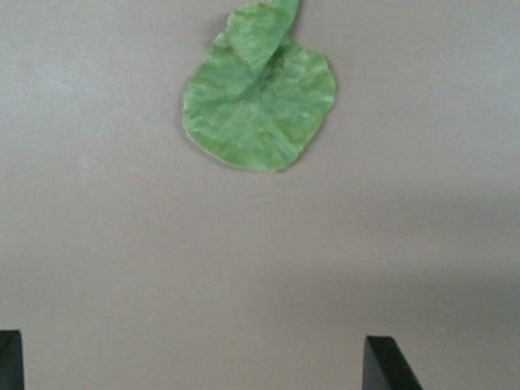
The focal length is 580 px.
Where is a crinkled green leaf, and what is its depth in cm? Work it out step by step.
Position in the image: (260, 94)
Edges: (214, 42), (328, 111)
Span in pixels = √((328 − 214)² + (111 − 42)²) = 133 px
Real span ≈ 10.0 cm
Distance = focal length × real span / span in pixels = 580 × 10.0 / 133 = 43.6 cm
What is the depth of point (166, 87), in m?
0.445
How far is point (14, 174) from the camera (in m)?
0.451
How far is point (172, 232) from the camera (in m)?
0.446
